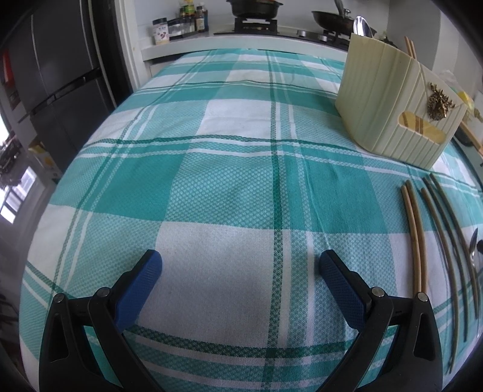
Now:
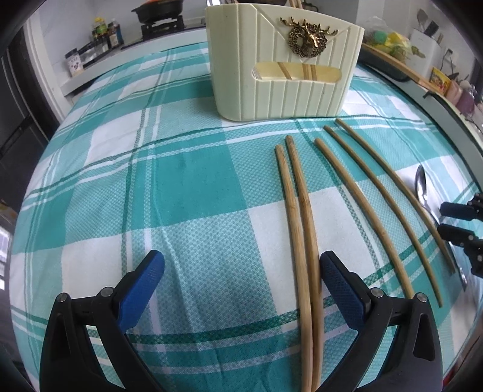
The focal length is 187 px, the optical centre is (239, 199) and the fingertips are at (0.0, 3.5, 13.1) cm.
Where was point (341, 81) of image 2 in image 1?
[443, 144]
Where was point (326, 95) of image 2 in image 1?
[430, 152]
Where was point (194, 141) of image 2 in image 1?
[338, 156]
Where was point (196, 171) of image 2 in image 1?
[347, 187]
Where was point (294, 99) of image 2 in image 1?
[412, 148]
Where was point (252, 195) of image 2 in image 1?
[389, 222]
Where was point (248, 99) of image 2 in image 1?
[386, 136]
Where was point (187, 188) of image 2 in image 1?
[343, 201]
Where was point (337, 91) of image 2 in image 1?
[437, 151]
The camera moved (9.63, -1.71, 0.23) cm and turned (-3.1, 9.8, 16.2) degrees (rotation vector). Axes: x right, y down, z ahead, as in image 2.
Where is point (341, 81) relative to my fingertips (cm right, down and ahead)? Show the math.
In image 1: (443, 144)
Lens distortion: too large to triangulate
Estimated depth ≈ 14.9 cm
Right of the camera ≈ 10.9 cm
Down from the camera ≈ -12.8 cm
Offset = (right, down, depth) - fingertips = (10.9, -12.8, 14.9) - (0.0, 3.5, 13.1) = (10.9, -16.3, 1.8) cm
Would closing now pinch that exact spot? no
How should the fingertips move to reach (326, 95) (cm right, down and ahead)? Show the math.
In image 1: (430, 152)
Lens distortion: too large to triangulate
Estimated depth ≈ 16.5 cm
Right of the camera ≈ 9.5 cm
Down from the camera ≈ -11.4 cm
Offset = (right, down, depth) - fingertips = (9.5, -11.4, 16.5) - (0.0, 3.5, 13.1) = (9.5, -14.9, 3.4) cm
Would closing now pinch that exact spot? no
